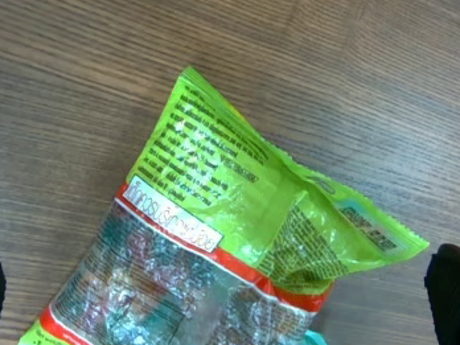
Prompt: From the fingertips, how far forward (along the gripper axis) is the green packet seen at column 235, row 230?
Response: 3.1 inches

Prompt: In the left-right direction, how far is the green packet seen at column 235, row 230 from the fingers?
Response: 0.3 inches to the right

